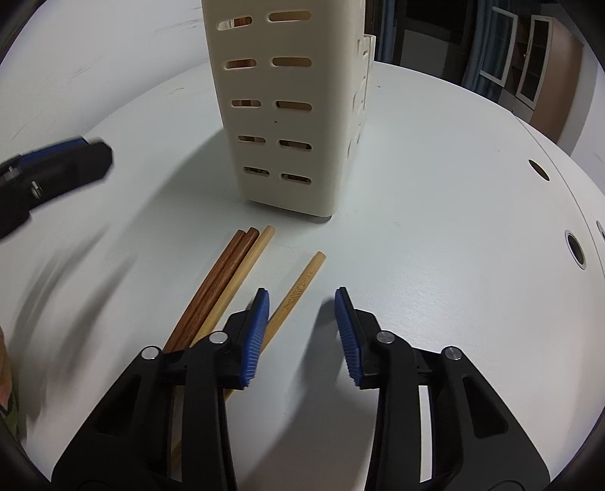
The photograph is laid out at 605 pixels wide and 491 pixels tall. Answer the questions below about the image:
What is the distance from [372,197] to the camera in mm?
166

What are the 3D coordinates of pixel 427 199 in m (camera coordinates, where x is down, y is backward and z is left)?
(-0.033, -0.167, -0.104)

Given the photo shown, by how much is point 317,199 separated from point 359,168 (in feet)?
0.25

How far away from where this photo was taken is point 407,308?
0.12m

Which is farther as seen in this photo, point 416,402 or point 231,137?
point 231,137

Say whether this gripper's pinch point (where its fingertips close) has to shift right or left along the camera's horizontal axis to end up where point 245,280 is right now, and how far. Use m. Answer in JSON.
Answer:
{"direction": "left", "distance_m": 0.032}

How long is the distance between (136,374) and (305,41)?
0.445ft

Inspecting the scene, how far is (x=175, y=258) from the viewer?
0.442ft

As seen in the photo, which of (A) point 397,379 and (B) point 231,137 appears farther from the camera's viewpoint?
(B) point 231,137

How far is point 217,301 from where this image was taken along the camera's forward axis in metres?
0.12

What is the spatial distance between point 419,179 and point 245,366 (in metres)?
0.20

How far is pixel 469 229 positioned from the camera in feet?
0.49

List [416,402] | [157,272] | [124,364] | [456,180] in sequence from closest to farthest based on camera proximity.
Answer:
[416,402] < [124,364] < [157,272] < [456,180]

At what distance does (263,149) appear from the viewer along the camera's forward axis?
0.389 feet

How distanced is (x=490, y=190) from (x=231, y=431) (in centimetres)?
29.3

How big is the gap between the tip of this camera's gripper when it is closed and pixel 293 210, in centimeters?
5.9

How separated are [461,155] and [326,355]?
0.27 meters

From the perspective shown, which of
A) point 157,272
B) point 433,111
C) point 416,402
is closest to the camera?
point 416,402

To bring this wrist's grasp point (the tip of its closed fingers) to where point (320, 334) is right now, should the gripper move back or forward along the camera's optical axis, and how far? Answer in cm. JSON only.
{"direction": "back", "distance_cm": 2.1}

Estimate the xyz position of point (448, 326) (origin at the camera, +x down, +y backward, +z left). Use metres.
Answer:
(0.050, -0.107, -0.085)

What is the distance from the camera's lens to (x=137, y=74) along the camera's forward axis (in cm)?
44.7

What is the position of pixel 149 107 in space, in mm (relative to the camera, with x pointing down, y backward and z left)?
(-274, -346, 312)

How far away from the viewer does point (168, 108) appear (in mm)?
317

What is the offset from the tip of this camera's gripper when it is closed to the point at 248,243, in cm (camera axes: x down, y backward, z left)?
(-3.4, -1.0, 3.2)

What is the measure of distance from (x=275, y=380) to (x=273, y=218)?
100 mm

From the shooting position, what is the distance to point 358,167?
18.8 cm

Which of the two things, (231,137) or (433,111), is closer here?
(231,137)
